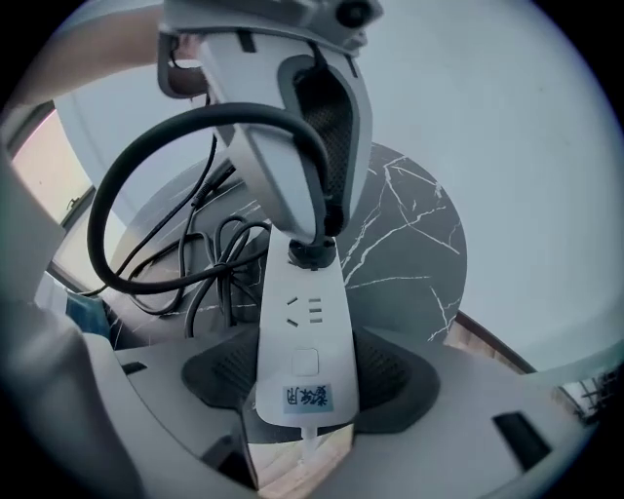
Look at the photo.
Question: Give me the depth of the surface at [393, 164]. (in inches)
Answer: The camera is 10.7 inches from the surface at [393, 164].

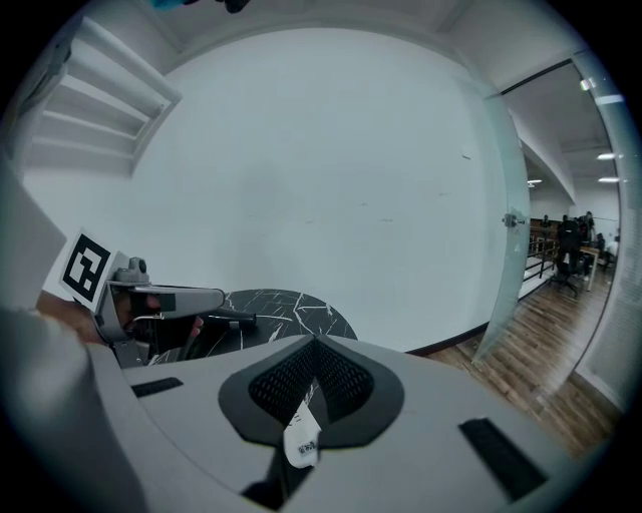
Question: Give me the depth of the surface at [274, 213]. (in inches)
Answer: The camera is 25.7 inches from the surface at [274, 213].

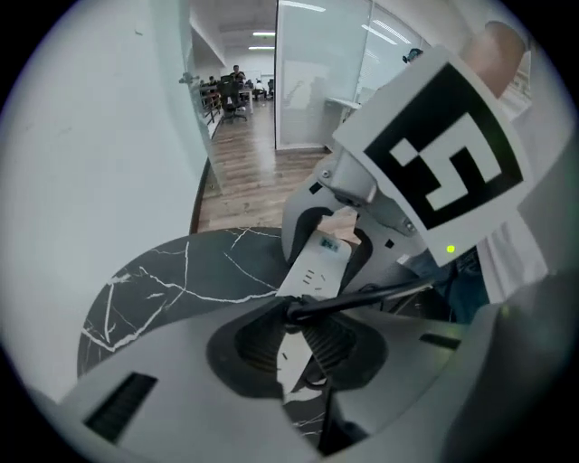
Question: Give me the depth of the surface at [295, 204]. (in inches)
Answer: The camera is 4.9 inches from the surface at [295, 204].

